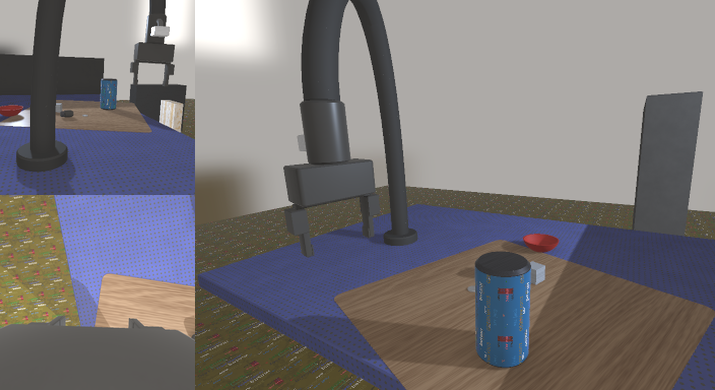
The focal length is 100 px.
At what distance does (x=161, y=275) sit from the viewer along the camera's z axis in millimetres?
248

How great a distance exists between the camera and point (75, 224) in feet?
0.799

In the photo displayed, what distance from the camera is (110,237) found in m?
0.244

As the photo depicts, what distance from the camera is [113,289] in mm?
250

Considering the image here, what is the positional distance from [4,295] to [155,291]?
1.295 metres

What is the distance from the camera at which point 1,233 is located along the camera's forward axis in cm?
98.8

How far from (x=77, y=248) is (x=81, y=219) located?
6.8 centimetres

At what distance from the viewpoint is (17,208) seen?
3.198ft

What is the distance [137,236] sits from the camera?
244 millimetres

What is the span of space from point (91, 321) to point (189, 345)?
0.225 m

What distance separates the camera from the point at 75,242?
246 mm

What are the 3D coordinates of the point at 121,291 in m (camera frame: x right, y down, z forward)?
(0.058, -0.002, 0.250)

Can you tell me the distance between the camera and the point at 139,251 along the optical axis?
0.805ft

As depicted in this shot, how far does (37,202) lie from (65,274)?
70.3 cm

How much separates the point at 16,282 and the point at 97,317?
1.094 metres

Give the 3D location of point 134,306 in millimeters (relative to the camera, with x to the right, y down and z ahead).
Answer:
(92, 35, 252)

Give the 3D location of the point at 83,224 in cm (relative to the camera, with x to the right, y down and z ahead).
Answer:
(-3.3, -15.8, 24.3)

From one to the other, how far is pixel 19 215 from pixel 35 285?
0.657 meters
